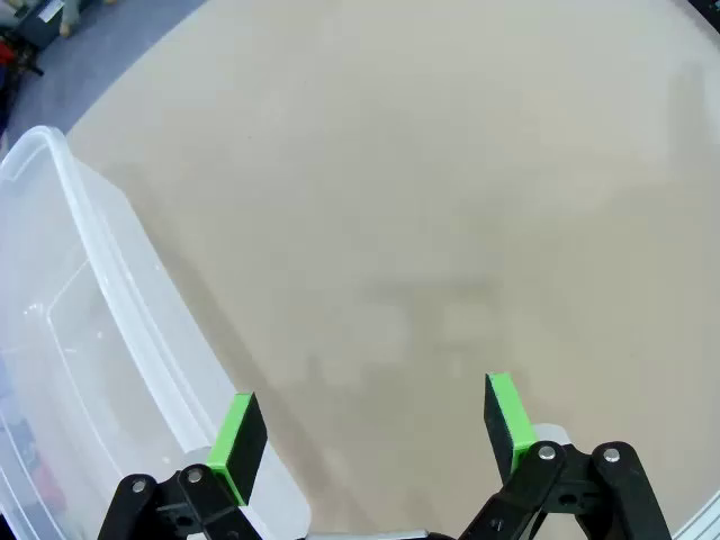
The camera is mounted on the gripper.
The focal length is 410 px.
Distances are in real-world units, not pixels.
spatial distance the point at (684, 134) to the point at (450, 306): 0.233 meters
real distance the point at (429, 482) to the point at (579, 72): 0.308 meters
the point at (579, 72) observed depth: 0.247 meters
distance camera to the point at (450, 306): 0.246 meters
